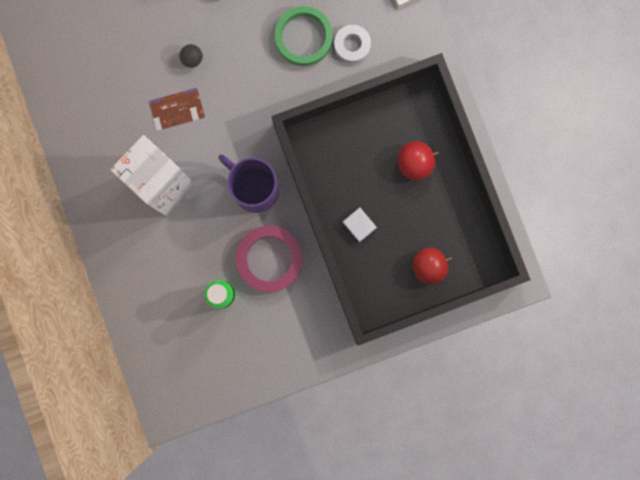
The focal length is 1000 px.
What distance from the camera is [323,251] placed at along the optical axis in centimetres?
162.2

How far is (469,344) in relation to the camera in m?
2.430

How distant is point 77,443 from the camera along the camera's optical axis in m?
1.265

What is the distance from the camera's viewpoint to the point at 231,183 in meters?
1.630

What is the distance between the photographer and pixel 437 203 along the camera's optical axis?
5.581ft

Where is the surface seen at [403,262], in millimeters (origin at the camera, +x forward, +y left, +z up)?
(1694, -141, -38)

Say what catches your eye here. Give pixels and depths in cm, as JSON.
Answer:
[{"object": "bottle", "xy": [220, 294], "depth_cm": 158.8}]

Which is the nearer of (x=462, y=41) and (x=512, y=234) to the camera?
(x=512, y=234)

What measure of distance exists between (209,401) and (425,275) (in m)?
0.419

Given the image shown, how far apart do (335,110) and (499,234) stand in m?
0.348

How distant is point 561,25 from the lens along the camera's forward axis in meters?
2.483

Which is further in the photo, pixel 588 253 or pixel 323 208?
pixel 588 253

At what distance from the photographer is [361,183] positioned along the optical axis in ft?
5.585

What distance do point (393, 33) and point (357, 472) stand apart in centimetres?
114.4

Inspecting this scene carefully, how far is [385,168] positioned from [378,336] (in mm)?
292

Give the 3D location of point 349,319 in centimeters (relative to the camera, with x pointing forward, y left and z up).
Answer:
(161.5, -4.8, -12.8)

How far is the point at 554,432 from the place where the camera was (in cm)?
241.8
